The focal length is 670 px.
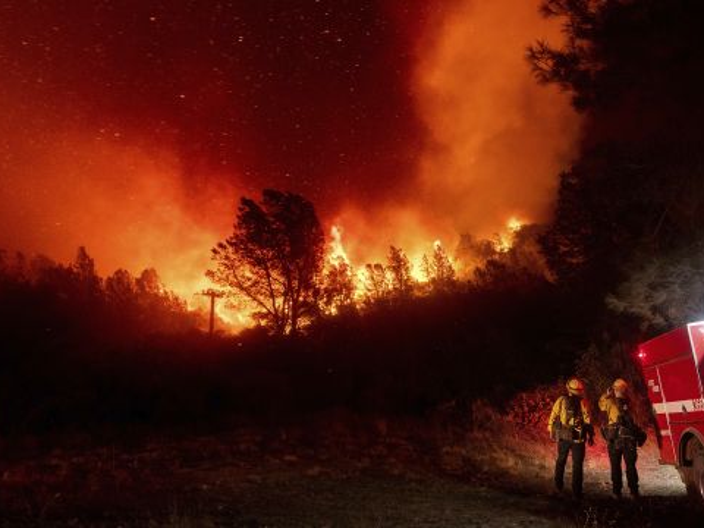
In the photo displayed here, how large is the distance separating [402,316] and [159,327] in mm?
18981

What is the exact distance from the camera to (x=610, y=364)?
1894 centimetres

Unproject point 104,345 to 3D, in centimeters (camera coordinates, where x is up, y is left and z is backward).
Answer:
(-428, 1296, -3564)

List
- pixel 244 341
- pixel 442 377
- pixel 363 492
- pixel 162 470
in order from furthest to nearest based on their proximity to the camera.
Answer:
pixel 244 341, pixel 442 377, pixel 162 470, pixel 363 492

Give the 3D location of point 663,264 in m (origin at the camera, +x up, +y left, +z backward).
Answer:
(-0.02, -7.53, -15.73)

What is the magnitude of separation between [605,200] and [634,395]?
5287 millimetres

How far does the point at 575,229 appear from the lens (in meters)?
18.8

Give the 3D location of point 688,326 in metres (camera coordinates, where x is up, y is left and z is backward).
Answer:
(-0.75, -4.05, -7.82)

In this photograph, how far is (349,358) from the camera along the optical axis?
3345cm

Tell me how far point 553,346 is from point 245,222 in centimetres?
2389

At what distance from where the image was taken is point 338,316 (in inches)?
1673

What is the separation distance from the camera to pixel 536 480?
1164 cm

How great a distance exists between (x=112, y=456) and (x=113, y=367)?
15.9m

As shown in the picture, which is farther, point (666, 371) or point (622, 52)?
point (622, 52)

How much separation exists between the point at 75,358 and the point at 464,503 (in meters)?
25.9

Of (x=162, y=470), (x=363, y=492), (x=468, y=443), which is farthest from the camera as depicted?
(x=468, y=443)

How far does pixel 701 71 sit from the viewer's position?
1283 centimetres

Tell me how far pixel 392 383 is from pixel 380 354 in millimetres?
8110

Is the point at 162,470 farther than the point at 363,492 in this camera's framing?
Yes

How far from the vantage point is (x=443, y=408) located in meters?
20.2

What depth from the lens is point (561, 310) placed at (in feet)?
93.3

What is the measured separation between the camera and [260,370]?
31.3m

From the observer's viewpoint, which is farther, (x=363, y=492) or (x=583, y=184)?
(x=583, y=184)
